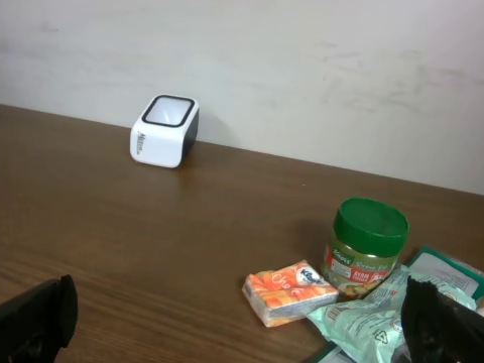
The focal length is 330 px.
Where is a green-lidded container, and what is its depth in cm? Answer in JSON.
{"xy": [369, 226], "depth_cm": 29.6}
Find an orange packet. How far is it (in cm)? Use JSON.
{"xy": [286, 291], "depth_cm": 29.6}
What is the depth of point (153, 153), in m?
0.531
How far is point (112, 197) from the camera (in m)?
0.450
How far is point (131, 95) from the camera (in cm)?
64.6
